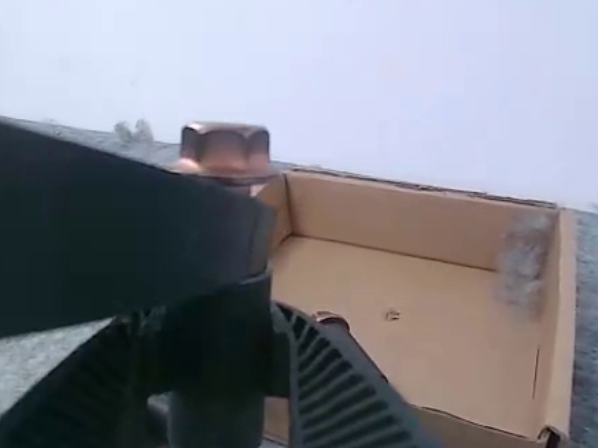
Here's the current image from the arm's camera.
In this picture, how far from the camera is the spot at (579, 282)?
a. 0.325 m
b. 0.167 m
a

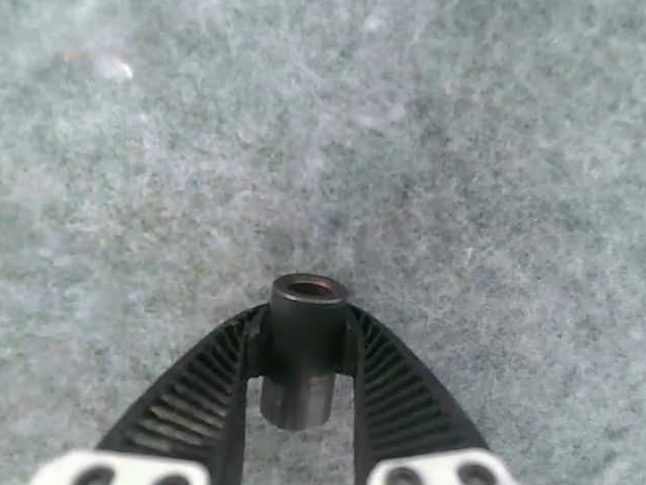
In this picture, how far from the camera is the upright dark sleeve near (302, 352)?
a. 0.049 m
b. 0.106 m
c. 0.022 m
b

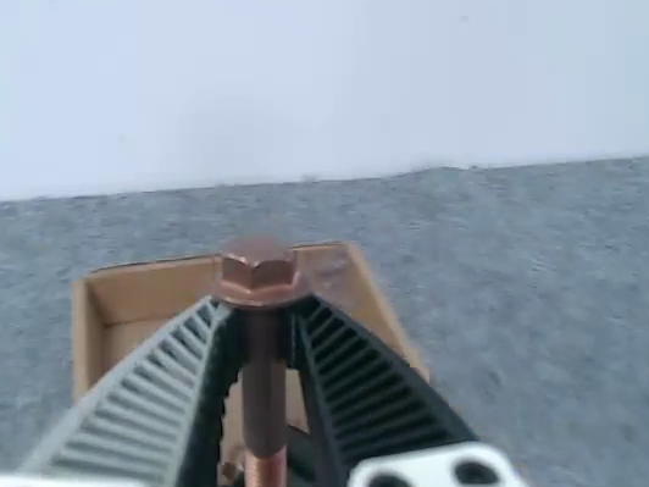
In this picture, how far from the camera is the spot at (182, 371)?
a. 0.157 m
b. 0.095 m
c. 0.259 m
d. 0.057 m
b

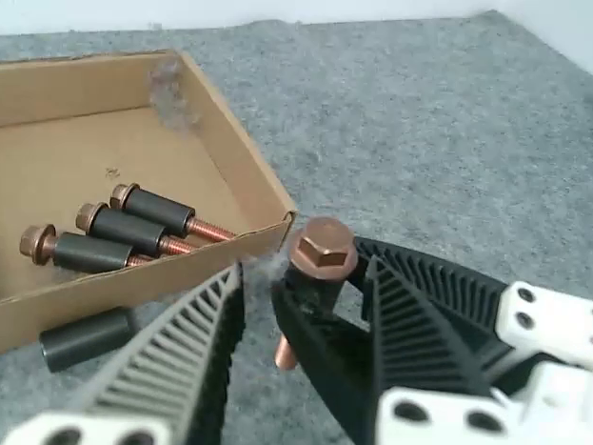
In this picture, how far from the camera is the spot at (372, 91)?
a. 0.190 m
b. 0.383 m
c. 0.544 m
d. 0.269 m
b

